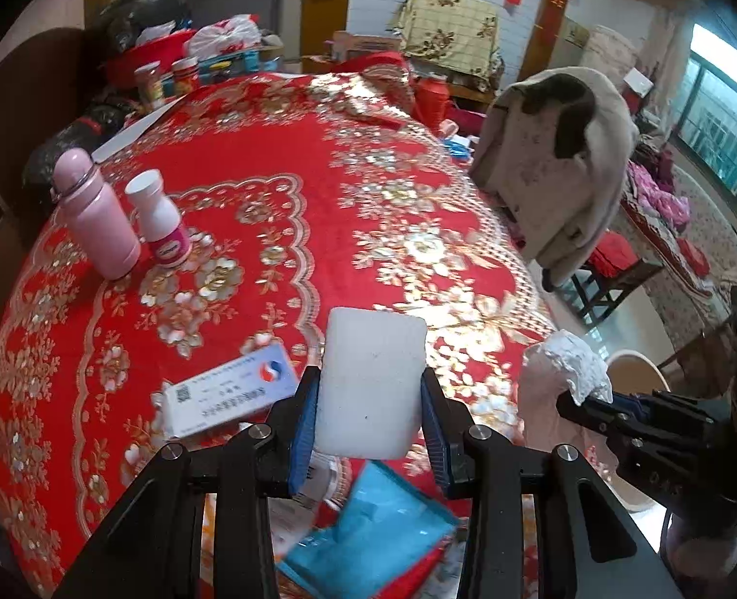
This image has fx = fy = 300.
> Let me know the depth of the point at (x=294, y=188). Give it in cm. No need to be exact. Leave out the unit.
39
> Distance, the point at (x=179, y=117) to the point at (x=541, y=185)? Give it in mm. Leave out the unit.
973
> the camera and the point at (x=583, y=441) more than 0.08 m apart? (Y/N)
Y.
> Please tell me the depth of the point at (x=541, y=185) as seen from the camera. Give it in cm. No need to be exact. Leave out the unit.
69
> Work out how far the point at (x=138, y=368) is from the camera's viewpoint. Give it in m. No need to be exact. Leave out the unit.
0.22
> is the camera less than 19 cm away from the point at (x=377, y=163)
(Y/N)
N.
